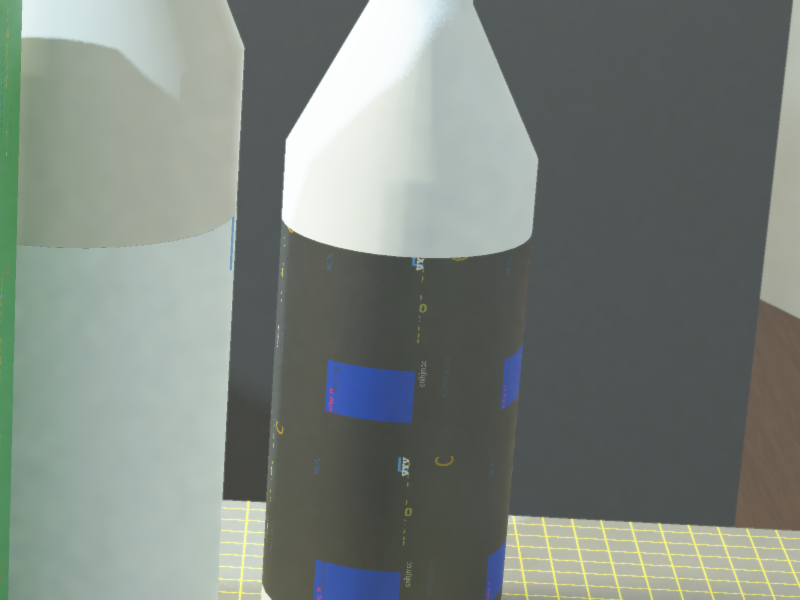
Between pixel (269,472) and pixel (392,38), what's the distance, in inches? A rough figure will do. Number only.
5
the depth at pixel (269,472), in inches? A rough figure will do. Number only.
28
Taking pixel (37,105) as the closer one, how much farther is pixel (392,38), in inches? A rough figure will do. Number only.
5
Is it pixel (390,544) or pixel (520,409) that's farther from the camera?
pixel (520,409)
